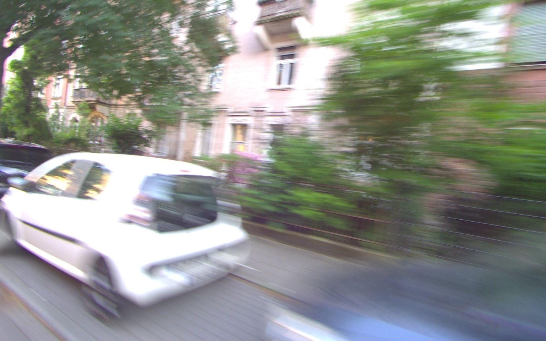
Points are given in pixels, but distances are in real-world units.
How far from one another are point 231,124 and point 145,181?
11.9 metres

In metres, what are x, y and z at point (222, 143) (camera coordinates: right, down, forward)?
(-2.67, -1.74, 14.45)

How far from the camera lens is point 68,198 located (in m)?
2.99

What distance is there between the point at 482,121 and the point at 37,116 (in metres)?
16.1

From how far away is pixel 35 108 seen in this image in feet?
41.5

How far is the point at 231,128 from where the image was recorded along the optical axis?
1443 cm

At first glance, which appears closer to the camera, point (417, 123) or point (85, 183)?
point (85, 183)

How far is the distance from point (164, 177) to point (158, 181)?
3.9 inches

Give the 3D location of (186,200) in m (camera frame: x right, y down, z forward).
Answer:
(-1.18, 0.29, 3.77)

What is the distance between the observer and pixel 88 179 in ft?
9.92

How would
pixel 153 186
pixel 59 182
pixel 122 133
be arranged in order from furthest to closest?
pixel 122 133, pixel 59 182, pixel 153 186

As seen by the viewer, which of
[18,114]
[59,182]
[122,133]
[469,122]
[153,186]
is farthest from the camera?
[122,133]

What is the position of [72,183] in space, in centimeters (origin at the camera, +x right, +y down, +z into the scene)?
(-218, 6, 304)

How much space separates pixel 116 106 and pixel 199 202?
20.2 metres

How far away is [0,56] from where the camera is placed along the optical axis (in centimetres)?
881

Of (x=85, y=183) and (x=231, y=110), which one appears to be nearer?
(x=85, y=183)

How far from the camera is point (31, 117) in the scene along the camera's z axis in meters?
12.3

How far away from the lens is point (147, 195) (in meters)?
2.63

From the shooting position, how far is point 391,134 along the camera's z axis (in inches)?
198

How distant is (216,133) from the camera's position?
1469 cm

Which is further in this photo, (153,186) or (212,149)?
(212,149)

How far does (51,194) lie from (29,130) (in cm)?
1172

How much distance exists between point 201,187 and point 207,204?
40cm
